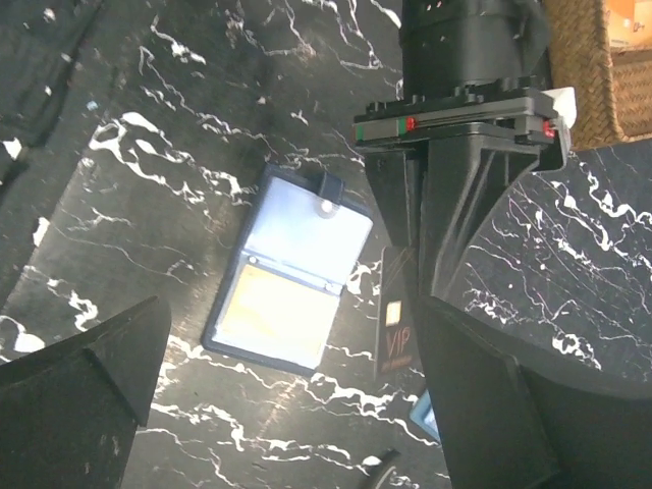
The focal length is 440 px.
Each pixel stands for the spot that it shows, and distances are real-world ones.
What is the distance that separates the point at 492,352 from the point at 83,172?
30.7cm

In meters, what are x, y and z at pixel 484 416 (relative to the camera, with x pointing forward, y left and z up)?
(0.097, -0.034, -0.037)

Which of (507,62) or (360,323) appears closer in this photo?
(507,62)

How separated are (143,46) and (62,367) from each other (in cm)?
30.5

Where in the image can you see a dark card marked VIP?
(396,326)

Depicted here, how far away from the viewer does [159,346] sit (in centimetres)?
13.5

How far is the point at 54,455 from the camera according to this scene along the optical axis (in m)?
0.07

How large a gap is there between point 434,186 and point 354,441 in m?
0.30

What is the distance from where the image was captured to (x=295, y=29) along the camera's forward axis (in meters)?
0.37

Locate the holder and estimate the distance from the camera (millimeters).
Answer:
(287, 280), 360 millimeters

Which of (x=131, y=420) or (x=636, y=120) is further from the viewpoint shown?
(x=636, y=120)

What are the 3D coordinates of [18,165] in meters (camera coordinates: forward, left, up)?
(0.292, 0.214, 0.055)

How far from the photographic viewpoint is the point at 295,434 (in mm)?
384

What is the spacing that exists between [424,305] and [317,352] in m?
0.25

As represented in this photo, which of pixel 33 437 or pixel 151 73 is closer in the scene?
pixel 33 437

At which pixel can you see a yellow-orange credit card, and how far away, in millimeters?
[277, 311], 358 millimeters

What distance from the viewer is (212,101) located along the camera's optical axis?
341 millimetres

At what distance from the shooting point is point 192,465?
348 mm

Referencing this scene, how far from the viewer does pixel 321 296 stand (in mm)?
374

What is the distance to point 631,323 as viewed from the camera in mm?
558
